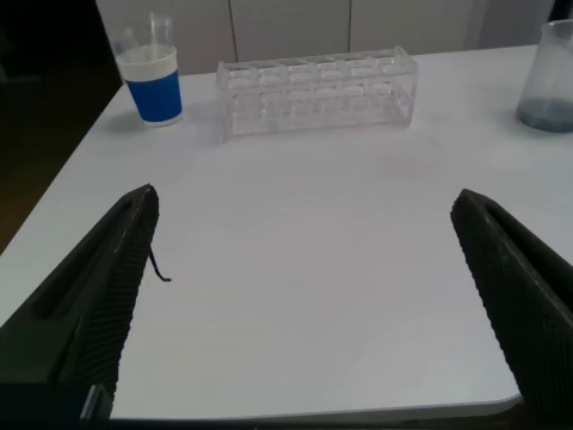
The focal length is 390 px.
Give the depth of the spot at pixel [122, 44] relative to the camera. In millimeters, please.
Approximately 498 mm.
Could you check if the spot at pixel [457, 38] is closer to the camera than 800 mm? Yes or no?
No.
what is distance of the spot at pixel [94, 336] to the camera
In millimeters, please.
Approximately 74 mm.
Estimate the distance from the camera to the spot at pixel [2, 28]. In millimeters, please.
Approximately 2772 mm.
